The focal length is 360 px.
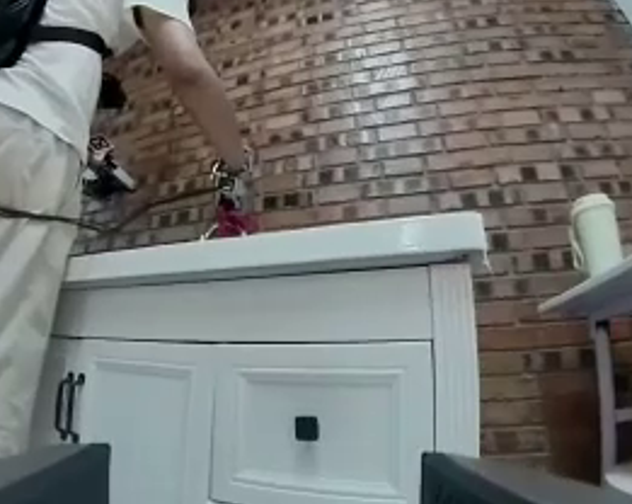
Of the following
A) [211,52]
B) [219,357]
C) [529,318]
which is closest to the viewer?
[219,357]

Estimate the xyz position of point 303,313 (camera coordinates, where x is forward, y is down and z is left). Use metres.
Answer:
(0.468, 0.080, 0.015)

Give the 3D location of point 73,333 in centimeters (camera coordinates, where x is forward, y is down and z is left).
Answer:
(56.9, 14.7, 44.2)

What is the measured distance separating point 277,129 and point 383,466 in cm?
102.9

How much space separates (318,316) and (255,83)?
107.8 cm

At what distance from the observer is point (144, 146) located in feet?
4.334

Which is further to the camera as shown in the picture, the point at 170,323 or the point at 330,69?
the point at 330,69

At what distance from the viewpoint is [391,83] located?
1.093 meters

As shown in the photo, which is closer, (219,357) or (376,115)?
(219,357)

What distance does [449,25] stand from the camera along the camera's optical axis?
1.101 metres

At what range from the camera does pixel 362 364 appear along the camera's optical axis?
42.9cm

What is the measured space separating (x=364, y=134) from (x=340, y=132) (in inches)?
2.97

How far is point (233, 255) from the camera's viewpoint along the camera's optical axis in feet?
1.573

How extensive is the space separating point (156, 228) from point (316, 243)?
0.906 meters

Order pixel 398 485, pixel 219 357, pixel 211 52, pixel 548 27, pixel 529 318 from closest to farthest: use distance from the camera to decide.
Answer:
pixel 398 485 < pixel 219 357 < pixel 529 318 < pixel 548 27 < pixel 211 52

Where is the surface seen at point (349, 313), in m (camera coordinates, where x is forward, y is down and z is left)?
(0.453, 0.076, -0.043)

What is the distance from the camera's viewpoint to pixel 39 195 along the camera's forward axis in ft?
1.609

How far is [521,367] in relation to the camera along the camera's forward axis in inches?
30.55

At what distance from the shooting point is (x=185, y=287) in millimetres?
526

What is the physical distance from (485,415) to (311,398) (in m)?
0.547

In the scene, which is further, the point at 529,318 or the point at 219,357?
the point at 529,318

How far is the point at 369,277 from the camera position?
1.508ft

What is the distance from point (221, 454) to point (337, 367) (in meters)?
0.199
